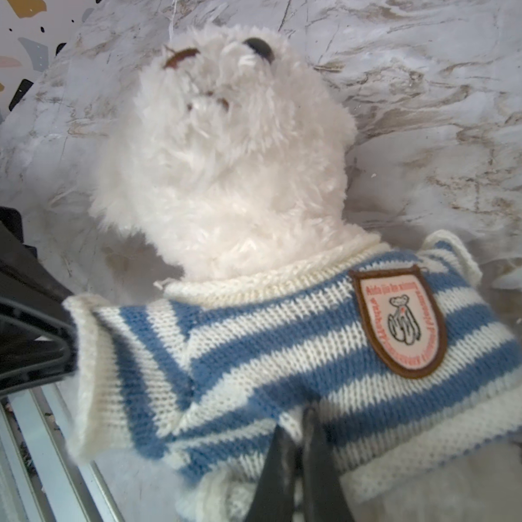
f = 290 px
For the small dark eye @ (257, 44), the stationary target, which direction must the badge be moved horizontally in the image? Left.
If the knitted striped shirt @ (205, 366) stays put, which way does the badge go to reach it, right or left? Left.
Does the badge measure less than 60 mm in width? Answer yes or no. Yes.
